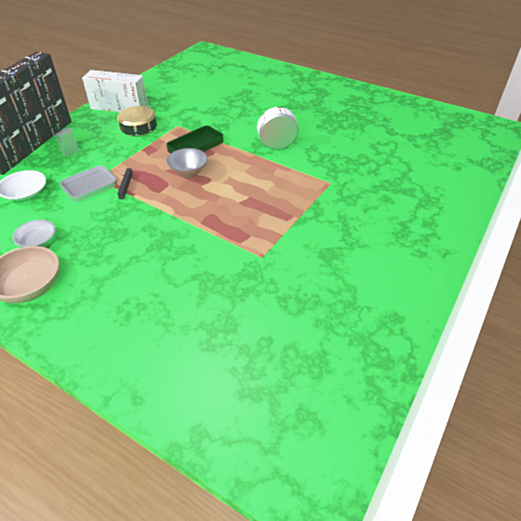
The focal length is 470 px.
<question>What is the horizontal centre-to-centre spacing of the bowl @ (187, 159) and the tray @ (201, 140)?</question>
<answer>around 10.3 cm</answer>
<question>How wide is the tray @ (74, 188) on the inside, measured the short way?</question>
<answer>around 6.6 cm</answer>
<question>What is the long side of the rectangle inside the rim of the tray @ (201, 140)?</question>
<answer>around 10.9 cm</answer>
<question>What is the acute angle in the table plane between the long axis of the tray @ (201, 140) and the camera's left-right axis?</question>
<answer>around 43 deg</answer>
